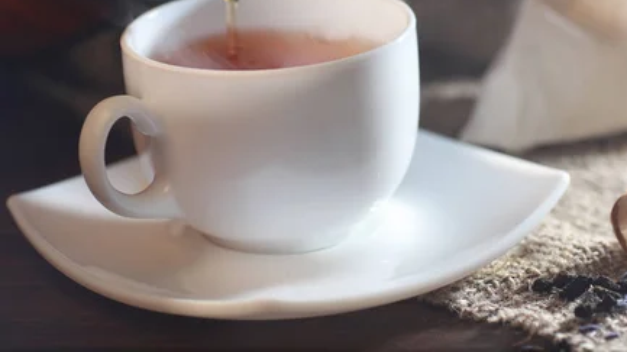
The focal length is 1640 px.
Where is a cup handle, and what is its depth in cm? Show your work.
Location: (96, 161)
Opposite edges: (100, 102), (145, 218)
Size in the image = √((145 − 100)² + (218 − 102)²) = 124 px
Real size ≈ 3.5 cm
Distance = focal length × real size / size in the image = 1640 × 3.5 / 124 = 46.3 cm
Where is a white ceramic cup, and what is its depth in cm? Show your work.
Location: (265, 122)
Opposite edges: (83, 165), (419, 84)
Size in the image = √((419 − 83)² + (165 − 84)²) = 346 px
Real size ≈ 9.9 cm
Distance = focal length × real size / size in the image = 1640 × 9.9 / 346 = 46.9 cm
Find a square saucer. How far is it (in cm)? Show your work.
Location: (333, 280)
Opposite edges: (51, 262), (542, 219)
Size in the image = √((542 − 51)² + (262 − 219)²) = 493 px
Real size ≈ 14.8 cm
Distance = focal length × real size / size in the image = 1640 × 14.8 / 493 = 49.2 cm
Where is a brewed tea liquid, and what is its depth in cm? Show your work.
Location: (261, 51)
Opposite edges: (154, 57), (374, 45)
Size in the image = √((374 − 154)² + (57 − 45)²) = 220 px
Real size ≈ 7.0 cm
Distance = focal length × real size / size in the image = 1640 × 7.0 / 220 = 52.2 cm
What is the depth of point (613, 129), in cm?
59.4
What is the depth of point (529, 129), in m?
0.589
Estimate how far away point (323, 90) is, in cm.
46.2
